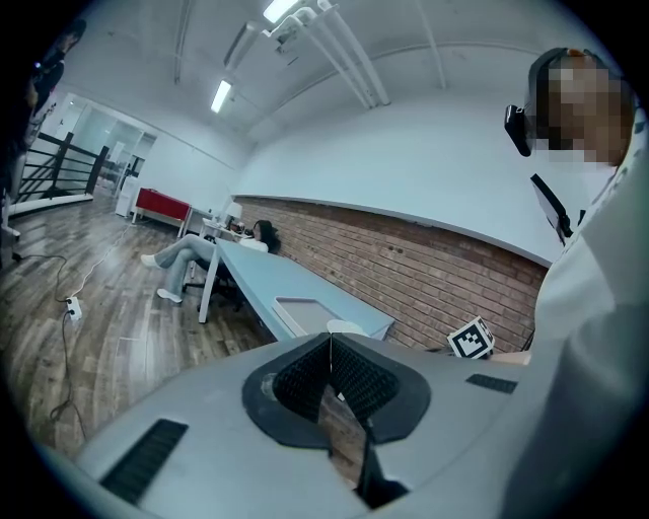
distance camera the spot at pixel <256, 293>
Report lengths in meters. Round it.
0.52 m
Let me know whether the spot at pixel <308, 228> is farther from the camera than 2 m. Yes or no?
no
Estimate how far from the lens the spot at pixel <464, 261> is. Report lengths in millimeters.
783 mm
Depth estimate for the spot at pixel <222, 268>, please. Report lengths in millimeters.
1439 mm
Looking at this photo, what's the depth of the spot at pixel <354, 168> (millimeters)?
1289 mm
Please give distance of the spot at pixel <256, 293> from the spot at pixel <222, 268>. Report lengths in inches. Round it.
49 in
